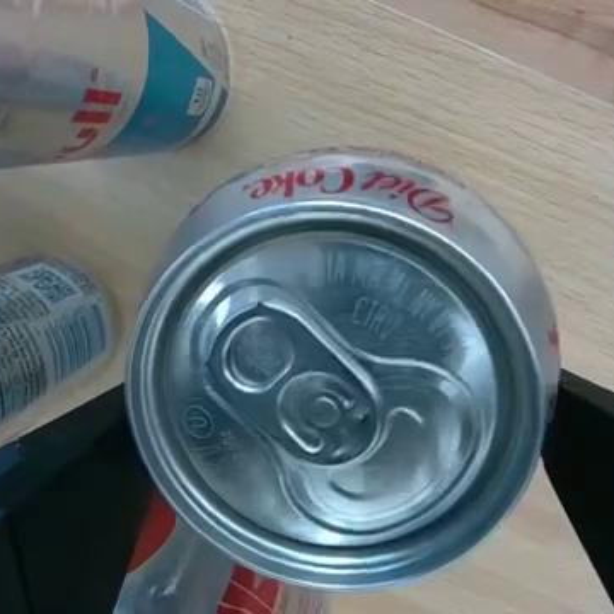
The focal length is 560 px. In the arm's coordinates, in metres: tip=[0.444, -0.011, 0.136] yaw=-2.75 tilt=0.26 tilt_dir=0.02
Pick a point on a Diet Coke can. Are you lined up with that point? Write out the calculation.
Diet Coke can: pixel (340, 401)
Where the gripper would land: (364, 403)
Gap right in the picture ≈ 0.000 m
Gap up in the picture ≈ 0.013 m
Picture right, in the arm's axes = (cos(yaw), sin(yaw)) = (cos(-2.75), sin(-2.75)) = (-0.924, -0.382)
Picture up, in the arm's axes = (-sin(yaw), cos(yaw)) = (0.382, -0.924)
Move = gap right * picture right + gap up * picture up = 0.000 * (-0.924, -0.382) + 0.013 * (0.382, -0.924) = (0.005, -0.012) m
New position = tip + move = (0.444, -0.011) + (0.005, -0.012) = (0.449, -0.023) m
Length of the move = sqrt(0.005^2 + (-0.012)^2) = 0.013 m
Lined up (within 0.02 m)? 0.013 < 0.02, so yes
